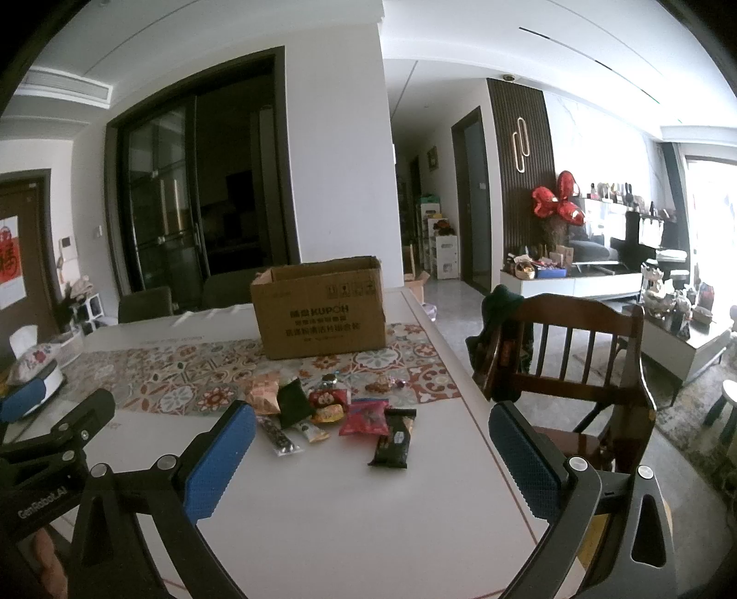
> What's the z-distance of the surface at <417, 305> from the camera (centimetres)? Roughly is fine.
approx. 74 cm
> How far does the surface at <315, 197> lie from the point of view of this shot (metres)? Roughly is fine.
approx. 1.49 m
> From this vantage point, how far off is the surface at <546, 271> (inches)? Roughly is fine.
approx. 82 in
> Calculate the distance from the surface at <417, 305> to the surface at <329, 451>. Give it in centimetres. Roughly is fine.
approx. 50 cm
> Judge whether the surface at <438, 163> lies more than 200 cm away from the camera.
yes
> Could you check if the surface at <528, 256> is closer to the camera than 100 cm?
no
